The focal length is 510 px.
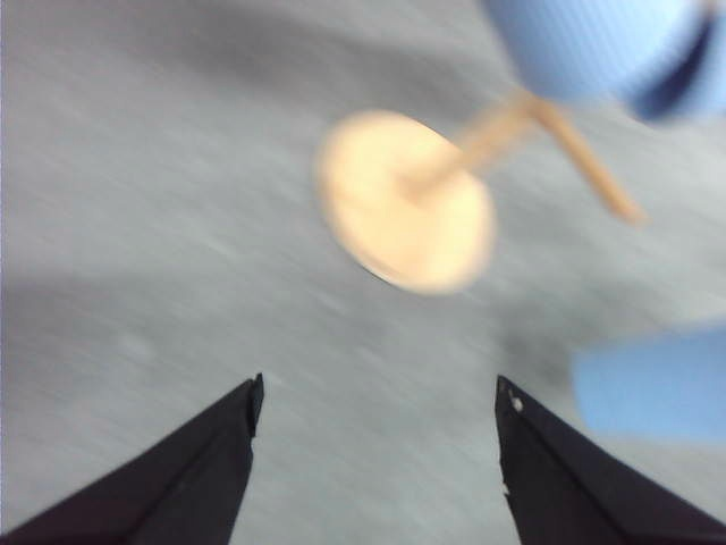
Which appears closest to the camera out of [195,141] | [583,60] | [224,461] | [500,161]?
[224,461]

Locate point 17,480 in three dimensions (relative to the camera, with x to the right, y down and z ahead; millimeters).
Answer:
(-167, 97, 238)

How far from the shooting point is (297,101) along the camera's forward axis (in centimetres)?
40.2

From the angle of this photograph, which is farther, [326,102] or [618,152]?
[618,152]

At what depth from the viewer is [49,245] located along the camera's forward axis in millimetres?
280

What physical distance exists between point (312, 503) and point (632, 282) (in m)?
0.41

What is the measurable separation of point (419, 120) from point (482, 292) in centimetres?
16.5

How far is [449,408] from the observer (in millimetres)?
373

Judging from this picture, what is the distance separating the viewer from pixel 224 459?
0.10 metres

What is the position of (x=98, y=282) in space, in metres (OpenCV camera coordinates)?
(-0.154, 0.006, 0.286)

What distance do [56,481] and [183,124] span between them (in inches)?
8.79

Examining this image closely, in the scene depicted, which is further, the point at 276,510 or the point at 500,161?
the point at 500,161

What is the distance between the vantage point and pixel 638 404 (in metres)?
0.31

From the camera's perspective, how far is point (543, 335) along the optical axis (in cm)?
45.0

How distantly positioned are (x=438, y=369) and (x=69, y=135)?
0.28 metres

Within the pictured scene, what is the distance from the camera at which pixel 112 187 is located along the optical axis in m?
0.31

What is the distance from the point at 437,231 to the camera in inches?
16.15

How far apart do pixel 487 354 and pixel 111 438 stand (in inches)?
10.49

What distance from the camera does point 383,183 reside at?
0.40 meters

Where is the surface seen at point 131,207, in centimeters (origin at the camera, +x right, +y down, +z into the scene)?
(-14.7, -3.8, 30.9)

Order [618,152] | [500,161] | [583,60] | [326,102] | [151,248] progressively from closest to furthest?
[583,60]
[151,248]
[326,102]
[500,161]
[618,152]

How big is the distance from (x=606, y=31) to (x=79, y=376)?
28.8cm
